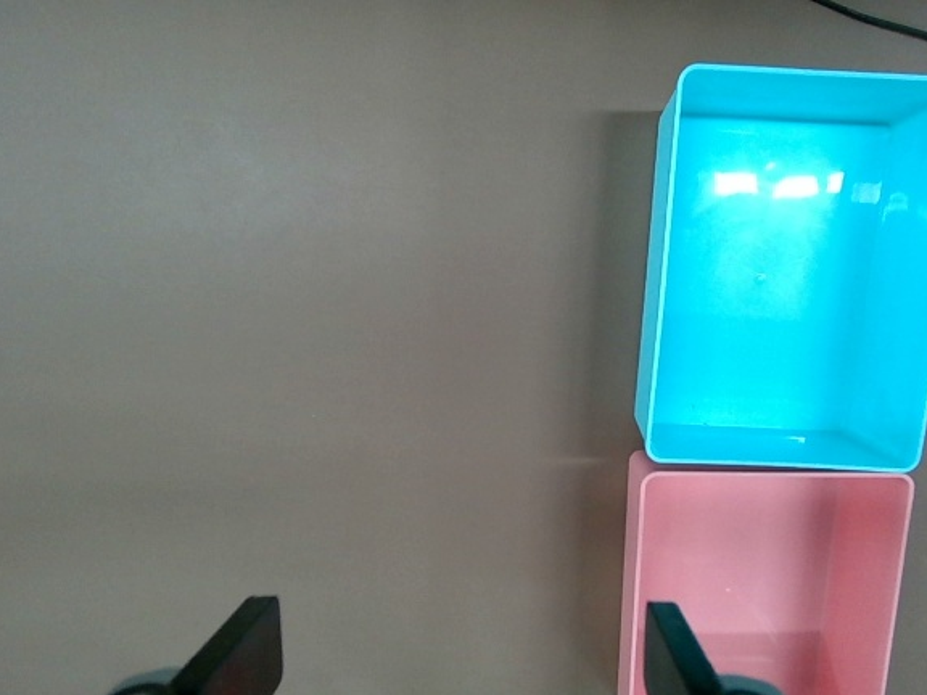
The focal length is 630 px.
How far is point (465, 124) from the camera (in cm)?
57.9
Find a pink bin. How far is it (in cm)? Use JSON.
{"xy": [779, 563], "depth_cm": 66.1}
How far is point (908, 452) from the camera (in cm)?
54.7
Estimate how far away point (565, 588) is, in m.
0.665
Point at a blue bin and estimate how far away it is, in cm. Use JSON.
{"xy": [811, 193], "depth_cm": 59.5}
